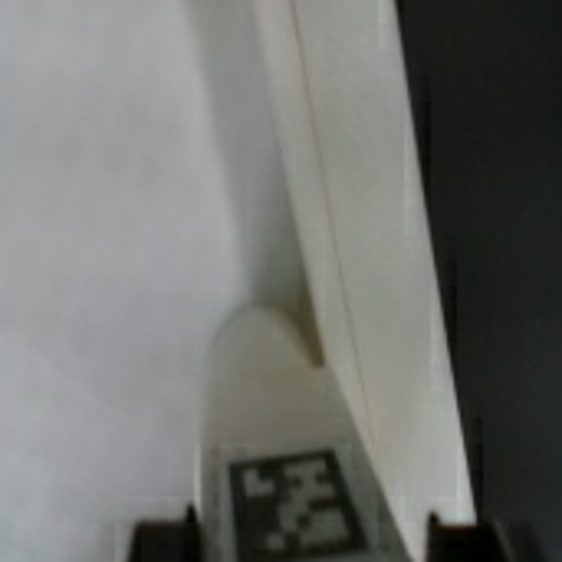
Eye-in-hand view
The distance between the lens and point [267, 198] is 13.6 cm.
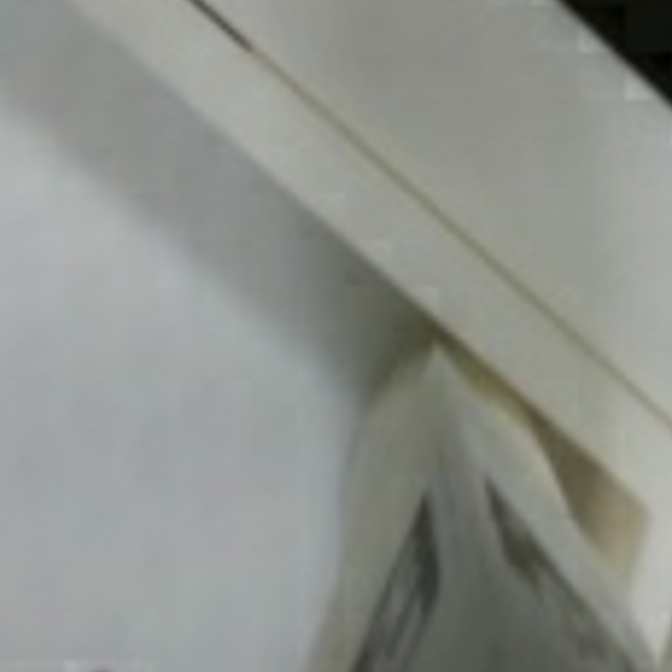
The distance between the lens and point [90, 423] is 14.5 cm.
